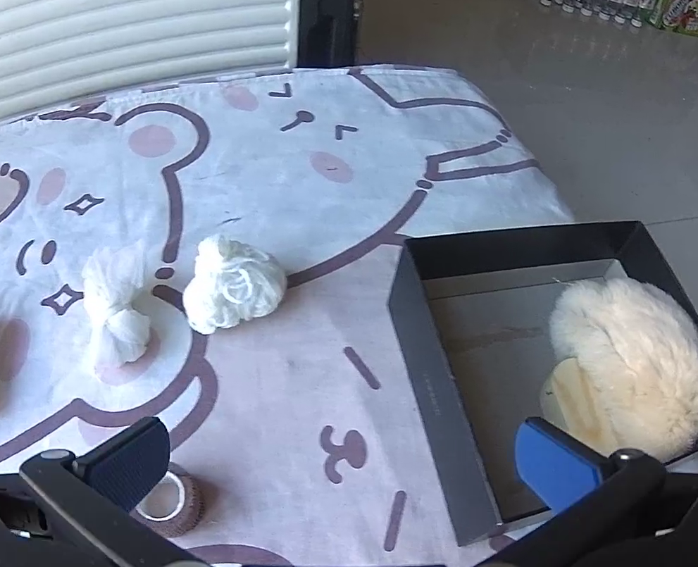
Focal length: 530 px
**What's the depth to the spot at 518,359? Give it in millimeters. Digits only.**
352

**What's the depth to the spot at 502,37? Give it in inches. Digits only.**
41

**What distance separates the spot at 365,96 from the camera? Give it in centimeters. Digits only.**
53

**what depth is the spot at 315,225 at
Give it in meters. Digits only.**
0.41

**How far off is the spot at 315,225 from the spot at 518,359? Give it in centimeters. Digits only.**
19

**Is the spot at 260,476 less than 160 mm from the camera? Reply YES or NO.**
NO

